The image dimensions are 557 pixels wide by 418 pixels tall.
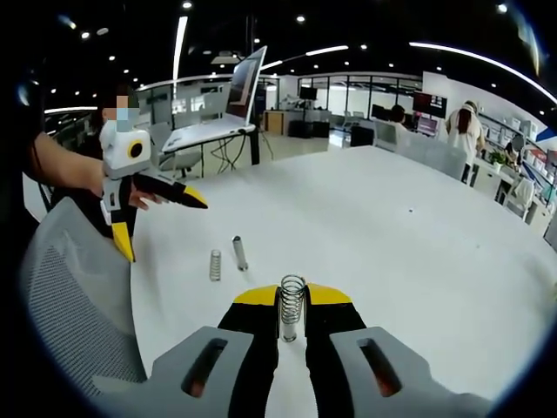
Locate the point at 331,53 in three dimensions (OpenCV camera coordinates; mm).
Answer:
(1328, -4527, 4004)

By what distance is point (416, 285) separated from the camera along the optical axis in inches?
8.32

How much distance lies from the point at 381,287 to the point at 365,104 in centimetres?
609.2

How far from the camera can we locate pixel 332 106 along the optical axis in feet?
17.71

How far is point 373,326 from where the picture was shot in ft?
0.56

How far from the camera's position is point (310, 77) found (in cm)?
518.5

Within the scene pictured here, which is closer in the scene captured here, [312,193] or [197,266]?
[197,266]

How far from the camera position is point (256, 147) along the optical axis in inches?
28.21

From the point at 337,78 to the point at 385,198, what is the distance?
6.28 metres

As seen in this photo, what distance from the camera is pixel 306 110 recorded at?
4.85 metres

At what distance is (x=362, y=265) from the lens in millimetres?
259

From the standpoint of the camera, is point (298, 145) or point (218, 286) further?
point (298, 145)

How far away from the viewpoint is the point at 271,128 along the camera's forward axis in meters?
5.06

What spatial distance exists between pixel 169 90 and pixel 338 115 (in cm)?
540.6

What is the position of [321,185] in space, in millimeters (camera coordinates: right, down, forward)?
(98, -57, 509)

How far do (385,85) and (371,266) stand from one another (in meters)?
6.18

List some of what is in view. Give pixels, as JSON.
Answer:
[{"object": "spring", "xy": [291, 307]}]

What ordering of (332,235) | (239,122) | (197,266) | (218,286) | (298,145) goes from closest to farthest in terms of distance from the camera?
(218,286) < (197,266) < (332,235) < (239,122) < (298,145)
